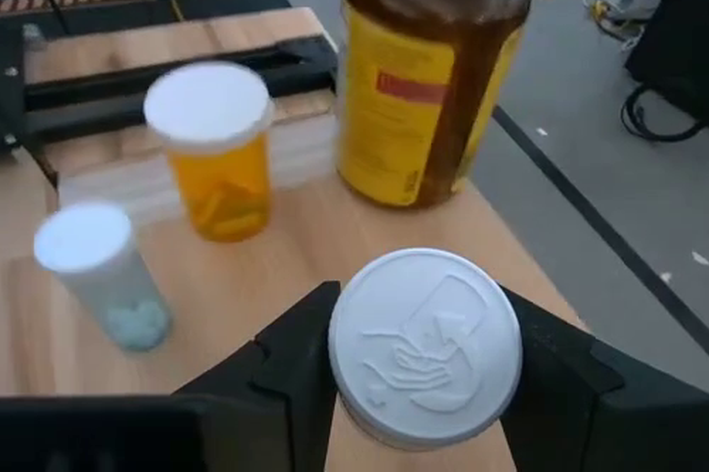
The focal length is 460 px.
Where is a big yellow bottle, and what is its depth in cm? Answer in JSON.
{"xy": [433, 77], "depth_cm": 16.5}
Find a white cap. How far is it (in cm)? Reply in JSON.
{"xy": [426, 345], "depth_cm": 7.4}
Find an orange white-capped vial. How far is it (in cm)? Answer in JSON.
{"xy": [211, 146], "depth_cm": 16.0}
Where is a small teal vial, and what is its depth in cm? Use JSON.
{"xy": [99, 268], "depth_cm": 13.1}
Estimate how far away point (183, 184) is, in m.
0.182
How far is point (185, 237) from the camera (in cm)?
20.9
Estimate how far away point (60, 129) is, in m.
0.432
